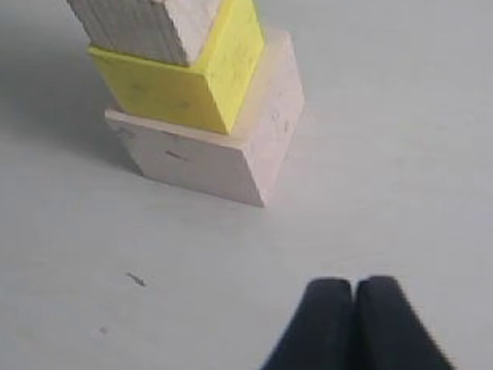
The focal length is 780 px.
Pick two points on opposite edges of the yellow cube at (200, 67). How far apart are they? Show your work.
Real size ≈ 8.3 cm
Edge pixels: (122, 108), (263, 36)
Apparent size = √((263 − 122)² + (108 − 36)²) = 158 px
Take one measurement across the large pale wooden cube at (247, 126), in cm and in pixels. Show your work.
Real size ≈ 10.6 cm
Edge pixels: (147, 177), (302, 99)
Apparent size = √((302 − 147)² + (177 − 99)²) = 174 px
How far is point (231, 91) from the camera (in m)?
0.396
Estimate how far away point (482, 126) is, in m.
0.489
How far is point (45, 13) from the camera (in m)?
0.566
